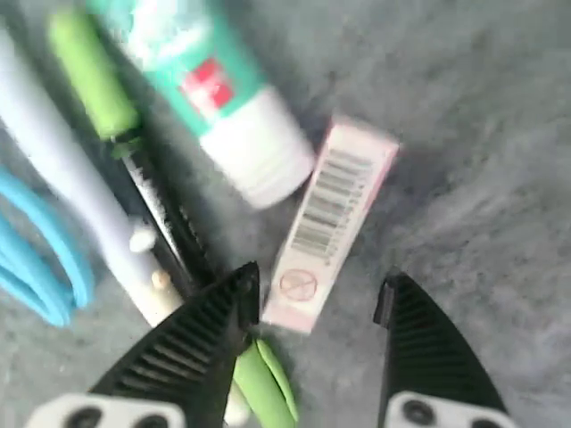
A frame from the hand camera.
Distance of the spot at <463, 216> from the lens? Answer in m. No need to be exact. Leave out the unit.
0.11
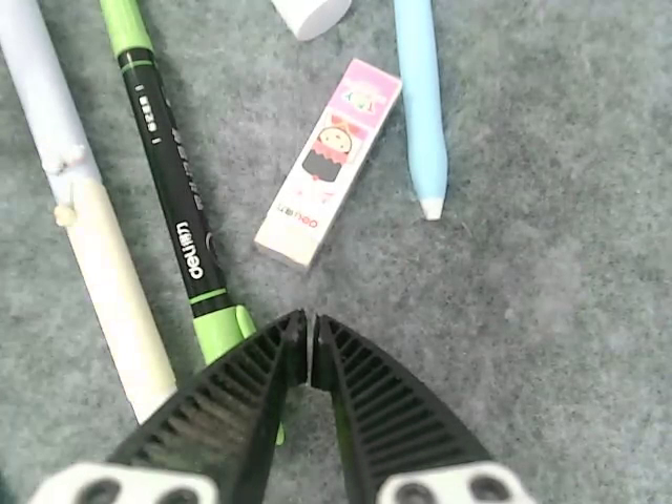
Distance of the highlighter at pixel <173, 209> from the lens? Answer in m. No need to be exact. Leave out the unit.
0.13
